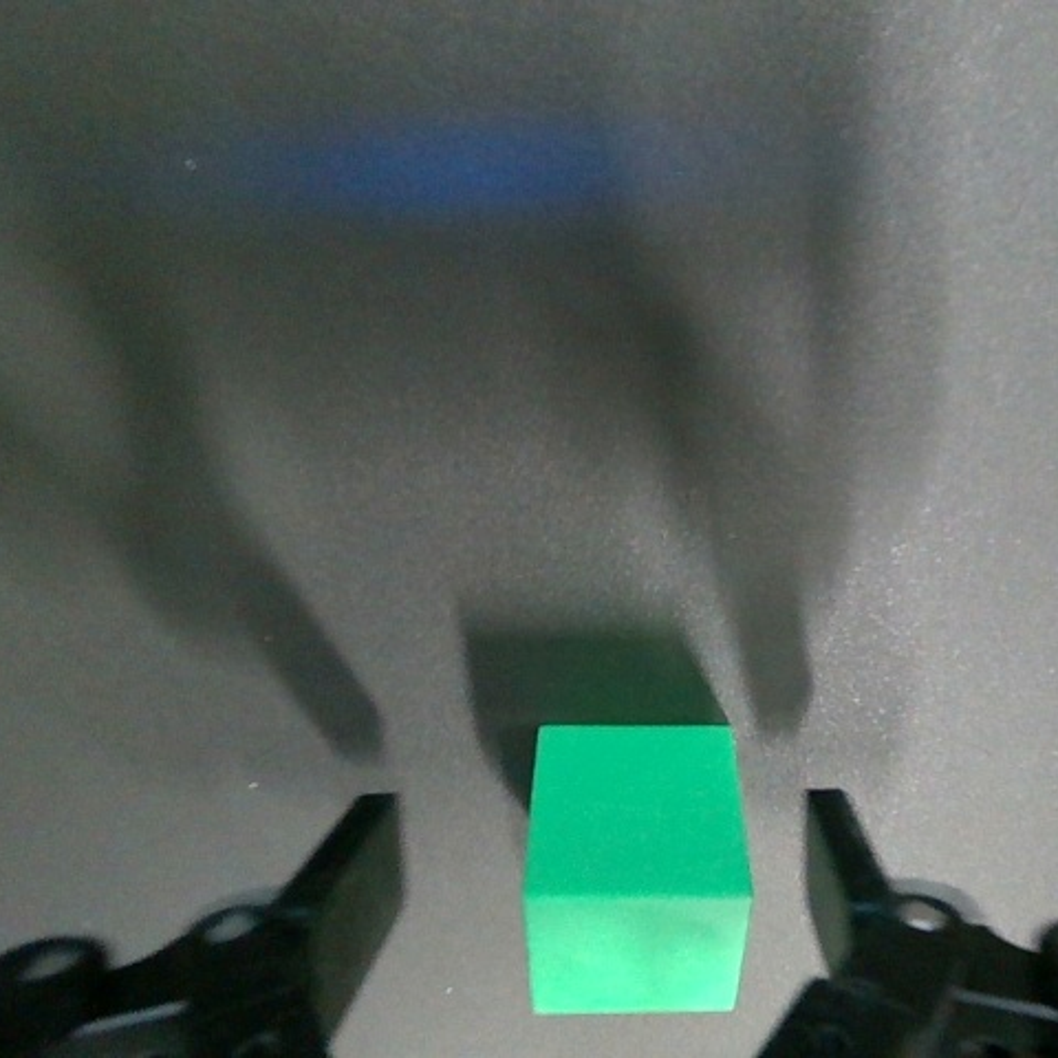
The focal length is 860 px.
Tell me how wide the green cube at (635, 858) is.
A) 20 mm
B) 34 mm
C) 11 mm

B

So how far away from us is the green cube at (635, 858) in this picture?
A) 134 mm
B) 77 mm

A

